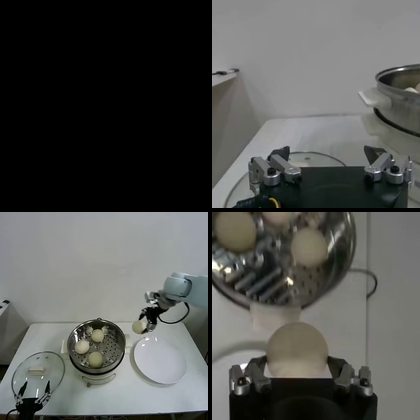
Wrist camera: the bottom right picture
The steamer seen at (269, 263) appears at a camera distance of 361 mm.
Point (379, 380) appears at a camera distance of 570 mm.
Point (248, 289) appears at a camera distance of 342 mm.
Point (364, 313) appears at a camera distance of 605 mm.
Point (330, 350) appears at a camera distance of 545 mm.
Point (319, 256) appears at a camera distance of 363 mm.
